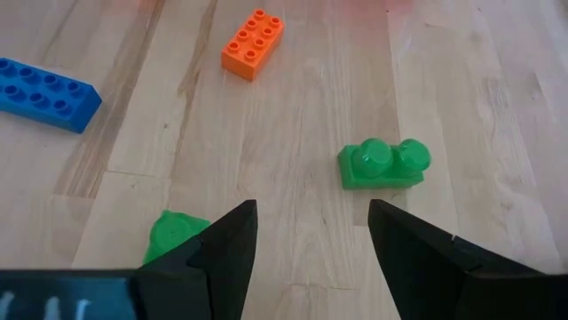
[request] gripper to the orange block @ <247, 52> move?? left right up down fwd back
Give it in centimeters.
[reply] 4.3 centimeters to the left, 5.8 centimeters up, 16.1 centimeters forward
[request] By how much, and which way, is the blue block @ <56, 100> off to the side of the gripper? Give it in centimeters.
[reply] 16.7 centimeters to the left
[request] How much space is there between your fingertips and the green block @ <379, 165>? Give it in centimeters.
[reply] about 11.2 centimeters
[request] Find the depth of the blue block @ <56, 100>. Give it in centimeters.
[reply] about 19.3 centimeters
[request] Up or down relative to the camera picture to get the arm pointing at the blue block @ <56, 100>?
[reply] up
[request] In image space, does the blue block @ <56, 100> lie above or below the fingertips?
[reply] above
